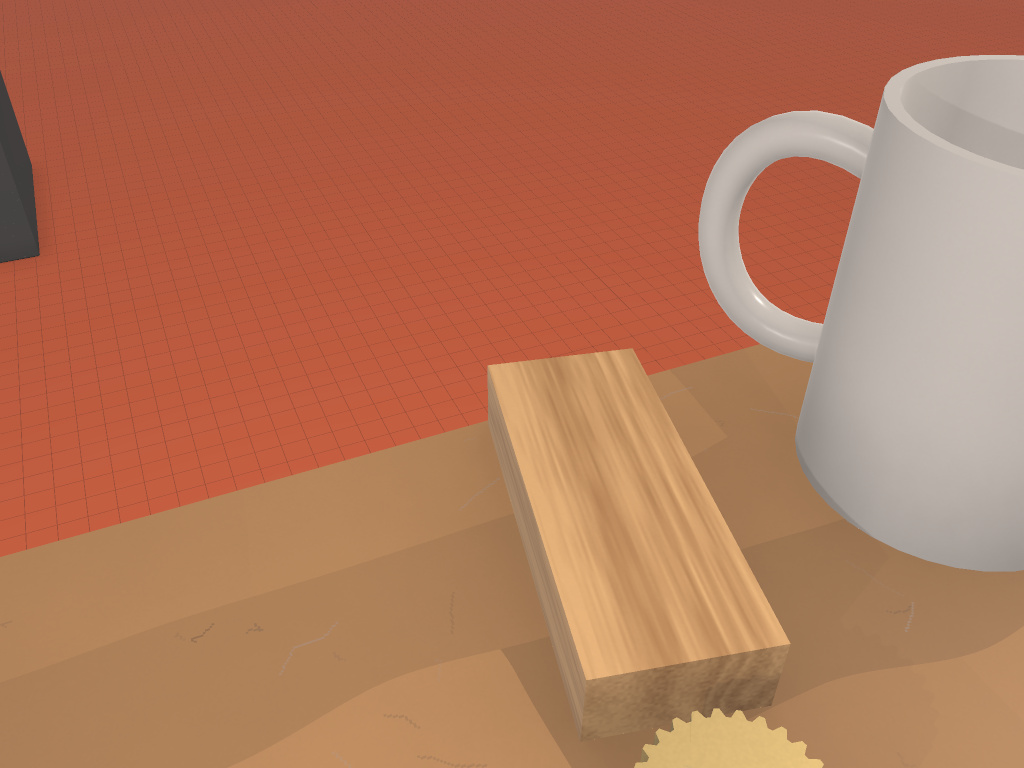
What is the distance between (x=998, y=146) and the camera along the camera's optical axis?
21.0 centimetres

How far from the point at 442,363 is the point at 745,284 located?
1.563 m

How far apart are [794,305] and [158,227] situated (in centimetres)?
148.4

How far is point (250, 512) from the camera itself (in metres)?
0.213

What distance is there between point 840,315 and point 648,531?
0.213 feet

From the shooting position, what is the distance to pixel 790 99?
2.902 meters

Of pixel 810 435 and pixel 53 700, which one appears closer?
pixel 53 700

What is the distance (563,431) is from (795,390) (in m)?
0.079

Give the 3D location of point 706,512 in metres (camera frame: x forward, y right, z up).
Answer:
(0.187, 0.040, -0.026)

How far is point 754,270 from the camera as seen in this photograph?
206.9 centimetres

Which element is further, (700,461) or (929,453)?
(700,461)

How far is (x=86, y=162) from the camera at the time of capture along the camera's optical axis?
2.493m

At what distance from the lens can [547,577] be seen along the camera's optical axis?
0.180 meters

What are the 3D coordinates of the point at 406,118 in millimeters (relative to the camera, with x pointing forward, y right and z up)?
(2755, -316, 794)

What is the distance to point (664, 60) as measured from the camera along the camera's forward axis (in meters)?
3.185

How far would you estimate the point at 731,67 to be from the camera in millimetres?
3133

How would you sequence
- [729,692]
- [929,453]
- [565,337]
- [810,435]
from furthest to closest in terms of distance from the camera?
1. [565,337]
2. [810,435]
3. [929,453]
4. [729,692]
